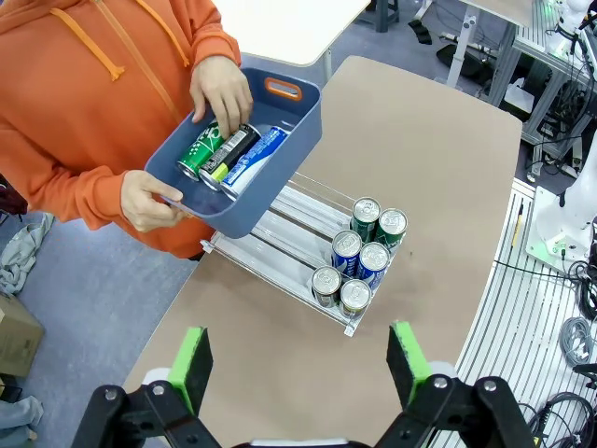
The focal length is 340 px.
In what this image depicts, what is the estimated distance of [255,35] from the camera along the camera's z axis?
3.625ft

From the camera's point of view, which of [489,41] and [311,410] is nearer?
[311,410]

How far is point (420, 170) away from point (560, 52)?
1.323 meters

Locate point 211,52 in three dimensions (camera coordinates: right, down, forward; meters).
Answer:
(-0.157, -0.305, 0.523)

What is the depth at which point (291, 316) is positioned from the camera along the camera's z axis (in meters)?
0.669

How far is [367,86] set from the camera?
92.8cm

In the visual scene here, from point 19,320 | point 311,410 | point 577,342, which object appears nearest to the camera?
point 311,410

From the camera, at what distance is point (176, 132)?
1.728ft

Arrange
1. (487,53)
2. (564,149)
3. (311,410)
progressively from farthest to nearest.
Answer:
(487,53)
(564,149)
(311,410)

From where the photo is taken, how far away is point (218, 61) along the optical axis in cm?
51.6

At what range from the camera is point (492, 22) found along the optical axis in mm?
2488

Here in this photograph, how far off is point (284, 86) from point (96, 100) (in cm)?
32.4

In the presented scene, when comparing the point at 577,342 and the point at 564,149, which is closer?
the point at 577,342

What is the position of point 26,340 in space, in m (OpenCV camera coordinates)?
(-1.633, 0.680, 1.435)

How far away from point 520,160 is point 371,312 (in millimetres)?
1801

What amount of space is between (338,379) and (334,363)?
3.3 centimetres

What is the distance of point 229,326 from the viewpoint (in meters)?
0.671

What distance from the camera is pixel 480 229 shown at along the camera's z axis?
0.710 m

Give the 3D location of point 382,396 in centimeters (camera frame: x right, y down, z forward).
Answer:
(16.2, 33.2, 58.5)

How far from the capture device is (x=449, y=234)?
713mm

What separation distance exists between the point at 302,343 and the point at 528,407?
2.033 ft

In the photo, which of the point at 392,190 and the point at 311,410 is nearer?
the point at 311,410

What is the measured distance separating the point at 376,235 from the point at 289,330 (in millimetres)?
258
